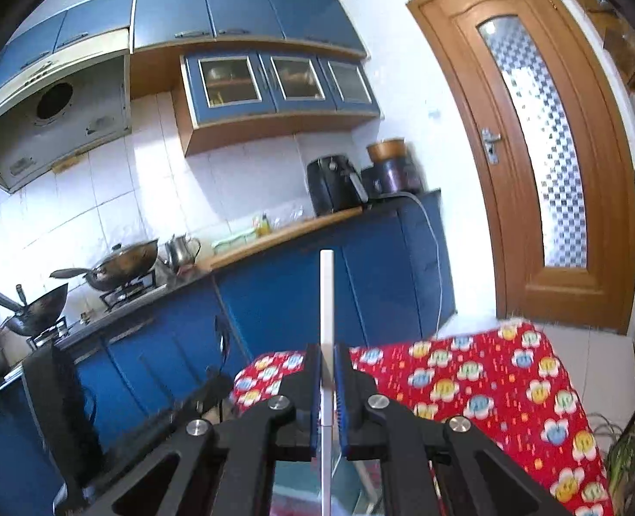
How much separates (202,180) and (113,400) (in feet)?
3.349

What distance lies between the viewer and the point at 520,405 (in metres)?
0.211

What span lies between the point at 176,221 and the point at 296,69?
95.7 centimetres

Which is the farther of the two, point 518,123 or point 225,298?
point 518,123

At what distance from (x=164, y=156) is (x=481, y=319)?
6.368ft

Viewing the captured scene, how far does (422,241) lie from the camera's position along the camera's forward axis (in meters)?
1.286

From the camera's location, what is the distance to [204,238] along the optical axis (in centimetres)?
117.7

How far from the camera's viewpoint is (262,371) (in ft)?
1.613

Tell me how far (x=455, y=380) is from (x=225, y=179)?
1.271m

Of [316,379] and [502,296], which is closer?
[316,379]

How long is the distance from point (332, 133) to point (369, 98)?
34.8cm

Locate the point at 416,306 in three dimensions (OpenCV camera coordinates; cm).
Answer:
(49.5, 24.0, 125.4)

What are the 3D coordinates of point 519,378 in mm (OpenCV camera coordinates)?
(271, 154, 251)

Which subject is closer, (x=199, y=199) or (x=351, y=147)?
(x=199, y=199)

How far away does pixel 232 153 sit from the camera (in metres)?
1.255

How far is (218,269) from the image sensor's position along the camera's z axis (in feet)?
2.369

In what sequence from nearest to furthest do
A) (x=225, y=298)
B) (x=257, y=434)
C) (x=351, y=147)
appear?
(x=257, y=434), (x=225, y=298), (x=351, y=147)

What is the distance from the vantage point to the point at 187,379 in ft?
2.145

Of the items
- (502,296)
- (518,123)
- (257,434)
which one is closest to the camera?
(257,434)

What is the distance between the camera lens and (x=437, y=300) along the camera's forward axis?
4.507ft

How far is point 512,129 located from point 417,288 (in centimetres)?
95.5

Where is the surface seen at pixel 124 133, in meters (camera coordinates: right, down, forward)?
(-0.914, -0.620, 0.919)

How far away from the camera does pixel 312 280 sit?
904 mm
